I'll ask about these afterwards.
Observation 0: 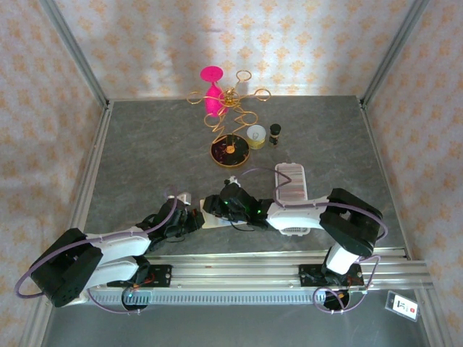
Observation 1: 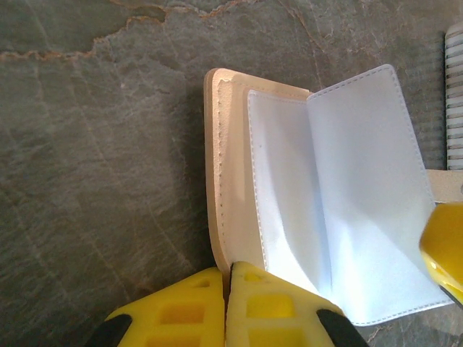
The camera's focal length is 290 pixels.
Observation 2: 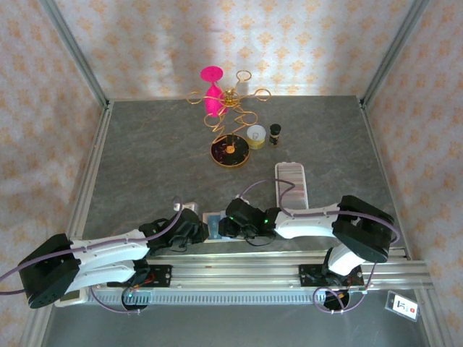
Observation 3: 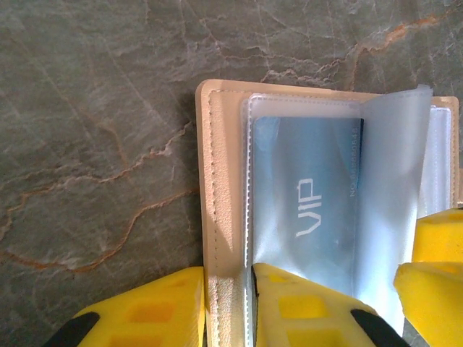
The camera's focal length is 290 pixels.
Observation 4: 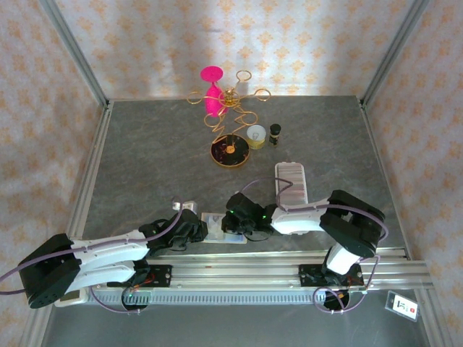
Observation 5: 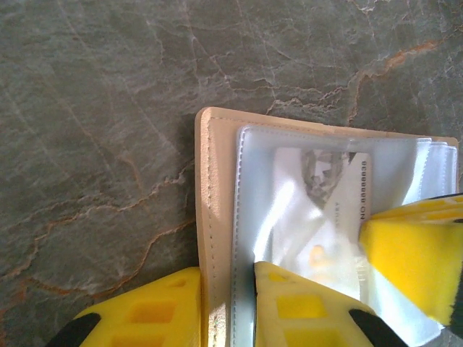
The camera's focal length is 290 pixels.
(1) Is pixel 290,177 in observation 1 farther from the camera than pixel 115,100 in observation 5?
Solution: Yes
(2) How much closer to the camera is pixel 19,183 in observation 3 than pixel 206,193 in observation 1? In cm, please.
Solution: 2.5
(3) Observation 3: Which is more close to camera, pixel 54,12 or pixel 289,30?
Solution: pixel 54,12
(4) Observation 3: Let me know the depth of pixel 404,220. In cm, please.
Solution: 10.7
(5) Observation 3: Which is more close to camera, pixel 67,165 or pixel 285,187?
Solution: pixel 67,165
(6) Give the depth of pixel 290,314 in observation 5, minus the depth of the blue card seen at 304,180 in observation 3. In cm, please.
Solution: -3.0
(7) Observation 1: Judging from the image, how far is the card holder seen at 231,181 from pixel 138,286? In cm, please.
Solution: 4.1
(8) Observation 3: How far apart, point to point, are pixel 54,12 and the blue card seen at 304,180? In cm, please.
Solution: 8.8
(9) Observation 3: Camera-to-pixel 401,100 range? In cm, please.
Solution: 10.2
